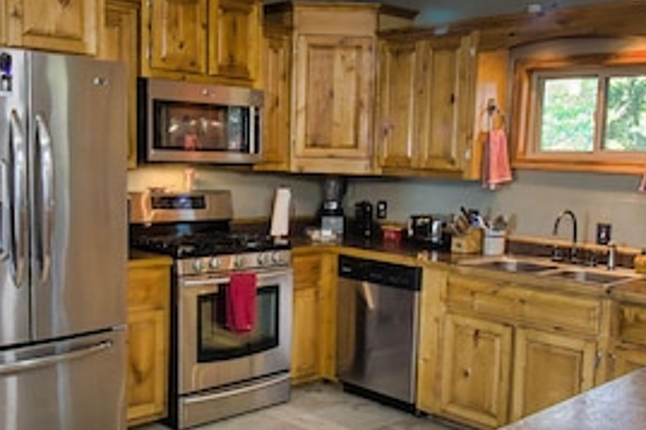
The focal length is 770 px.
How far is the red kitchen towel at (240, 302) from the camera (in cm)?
408.6
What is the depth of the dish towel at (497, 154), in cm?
440.6
